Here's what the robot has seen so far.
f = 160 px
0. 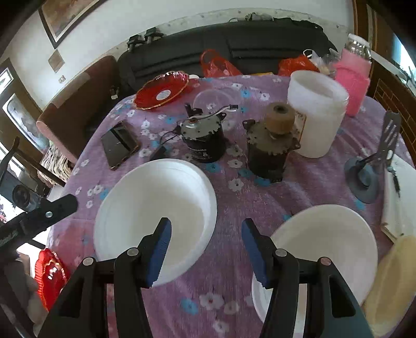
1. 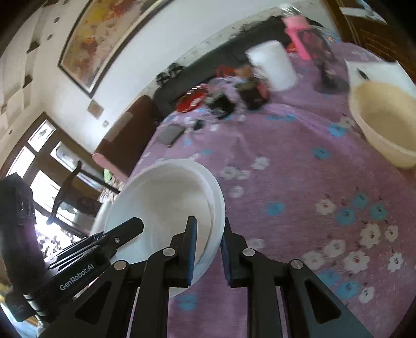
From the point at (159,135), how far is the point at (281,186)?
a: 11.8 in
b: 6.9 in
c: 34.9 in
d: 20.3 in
d
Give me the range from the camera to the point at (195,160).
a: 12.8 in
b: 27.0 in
a
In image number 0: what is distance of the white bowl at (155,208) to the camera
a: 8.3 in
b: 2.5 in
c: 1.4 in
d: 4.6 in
a
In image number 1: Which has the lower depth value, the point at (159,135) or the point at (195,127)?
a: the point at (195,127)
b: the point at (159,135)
a
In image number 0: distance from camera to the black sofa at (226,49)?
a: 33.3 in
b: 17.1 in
a
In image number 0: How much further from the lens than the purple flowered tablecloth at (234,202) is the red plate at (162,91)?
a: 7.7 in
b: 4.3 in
a
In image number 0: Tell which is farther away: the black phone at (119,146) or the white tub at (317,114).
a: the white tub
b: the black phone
b
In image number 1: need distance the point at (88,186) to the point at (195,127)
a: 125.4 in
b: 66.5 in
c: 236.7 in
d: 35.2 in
a
